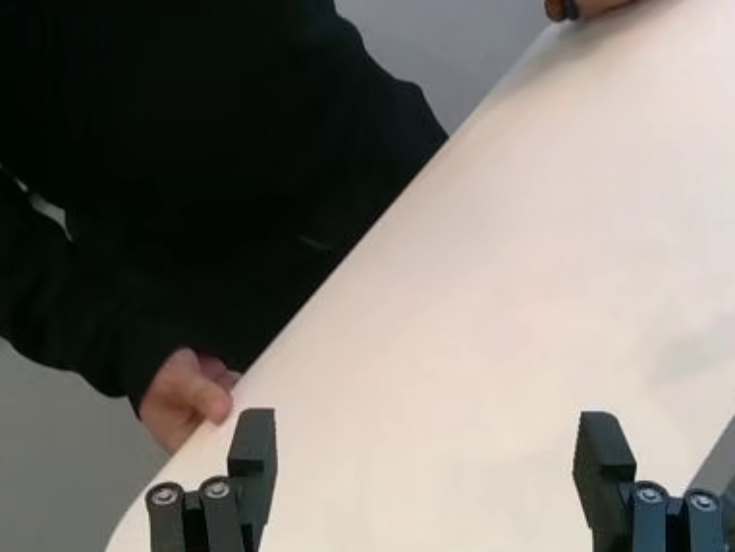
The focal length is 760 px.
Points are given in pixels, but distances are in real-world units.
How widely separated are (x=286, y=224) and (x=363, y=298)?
0.829 ft

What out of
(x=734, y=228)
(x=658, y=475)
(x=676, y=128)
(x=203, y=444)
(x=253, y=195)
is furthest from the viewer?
(x=253, y=195)

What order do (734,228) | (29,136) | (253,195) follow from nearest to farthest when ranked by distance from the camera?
(734,228) → (29,136) → (253,195)

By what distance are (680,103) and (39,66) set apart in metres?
0.48

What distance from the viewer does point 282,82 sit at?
713 mm

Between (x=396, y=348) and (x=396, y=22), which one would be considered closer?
(x=396, y=348)

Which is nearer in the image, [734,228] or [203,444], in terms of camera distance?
[734,228]

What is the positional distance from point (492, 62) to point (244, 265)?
89.4cm

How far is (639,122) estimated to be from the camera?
1.453ft

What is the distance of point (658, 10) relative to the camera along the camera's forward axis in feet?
1.74

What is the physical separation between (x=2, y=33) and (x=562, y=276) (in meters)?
0.47

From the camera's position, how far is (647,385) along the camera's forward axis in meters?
0.30

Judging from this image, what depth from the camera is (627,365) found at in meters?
0.31

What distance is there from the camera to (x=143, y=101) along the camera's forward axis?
649 mm

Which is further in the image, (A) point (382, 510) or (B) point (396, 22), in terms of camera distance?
(B) point (396, 22)

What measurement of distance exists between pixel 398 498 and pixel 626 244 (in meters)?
0.17

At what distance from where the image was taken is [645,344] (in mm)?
316

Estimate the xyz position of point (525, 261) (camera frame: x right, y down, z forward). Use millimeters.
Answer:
(89, -8, 426)

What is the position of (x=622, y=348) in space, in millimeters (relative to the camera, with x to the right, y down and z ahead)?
(109, 31, 323)

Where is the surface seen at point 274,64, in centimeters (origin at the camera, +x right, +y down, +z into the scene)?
(-8.6, -19.8, 70.1)

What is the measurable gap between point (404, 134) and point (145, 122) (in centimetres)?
29.1

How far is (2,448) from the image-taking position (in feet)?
3.95

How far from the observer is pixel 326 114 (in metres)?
0.76
